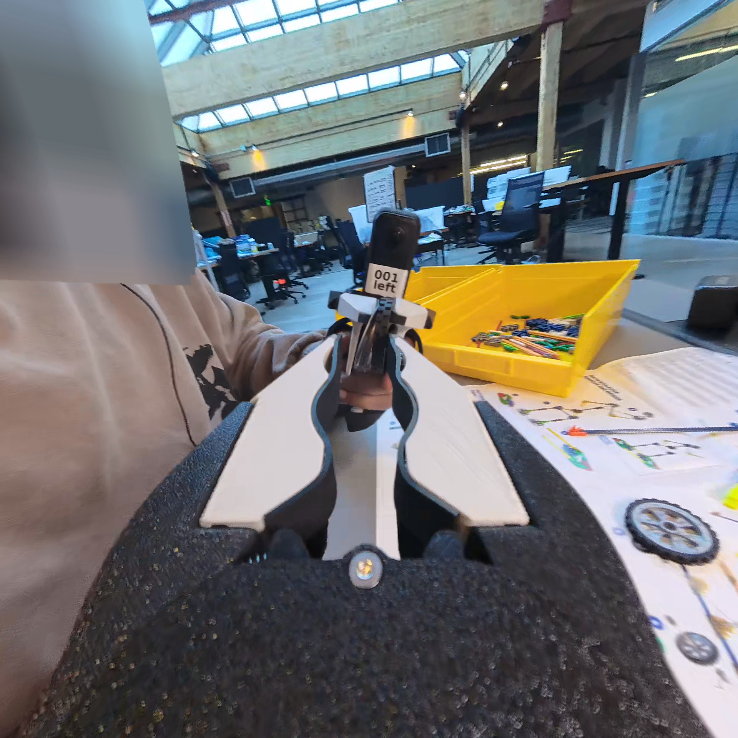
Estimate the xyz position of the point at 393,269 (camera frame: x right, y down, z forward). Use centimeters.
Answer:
(2.4, -9.9, 30.7)

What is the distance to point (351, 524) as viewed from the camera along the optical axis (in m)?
0.259

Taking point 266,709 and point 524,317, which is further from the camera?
point 524,317

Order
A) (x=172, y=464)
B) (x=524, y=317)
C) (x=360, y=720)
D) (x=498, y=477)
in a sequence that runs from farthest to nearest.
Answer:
(x=524, y=317) → (x=172, y=464) → (x=498, y=477) → (x=360, y=720)

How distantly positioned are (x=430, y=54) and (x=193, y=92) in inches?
124.67

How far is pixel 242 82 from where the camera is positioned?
4157 mm

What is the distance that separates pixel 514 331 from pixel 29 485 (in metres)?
0.589

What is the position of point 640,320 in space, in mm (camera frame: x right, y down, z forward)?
(450, -81, 513)

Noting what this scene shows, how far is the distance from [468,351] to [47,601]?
0.412 meters

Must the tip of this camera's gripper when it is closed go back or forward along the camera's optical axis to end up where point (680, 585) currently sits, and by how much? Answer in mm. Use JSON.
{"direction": "forward", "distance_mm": 27}

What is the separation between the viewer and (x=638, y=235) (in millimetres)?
4757

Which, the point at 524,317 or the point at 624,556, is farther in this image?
the point at 524,317

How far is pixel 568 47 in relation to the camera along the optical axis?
4.338 meters

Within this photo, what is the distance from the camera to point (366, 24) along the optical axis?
150.23 inches

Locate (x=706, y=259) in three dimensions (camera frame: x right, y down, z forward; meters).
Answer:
(3.405, -1.103, 3.122)

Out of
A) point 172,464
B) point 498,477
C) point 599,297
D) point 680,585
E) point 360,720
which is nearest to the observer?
point 360,720

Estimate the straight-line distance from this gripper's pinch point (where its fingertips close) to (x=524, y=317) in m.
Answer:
0.554

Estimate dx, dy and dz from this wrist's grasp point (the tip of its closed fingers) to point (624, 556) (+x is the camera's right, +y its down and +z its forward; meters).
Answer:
(0.164, 0.135, 0.047)

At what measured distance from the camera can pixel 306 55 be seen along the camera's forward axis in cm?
400.6

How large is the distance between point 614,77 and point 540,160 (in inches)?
91.25

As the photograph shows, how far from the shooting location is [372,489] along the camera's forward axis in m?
0.288

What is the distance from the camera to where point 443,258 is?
299.1cm

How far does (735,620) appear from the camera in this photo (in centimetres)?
16.2

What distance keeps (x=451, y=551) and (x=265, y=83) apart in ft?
19.042

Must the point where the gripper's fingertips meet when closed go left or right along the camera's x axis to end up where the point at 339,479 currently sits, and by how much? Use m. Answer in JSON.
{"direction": "left", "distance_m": 0.030}

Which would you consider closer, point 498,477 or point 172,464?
point 498,477

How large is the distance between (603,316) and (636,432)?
148 mm
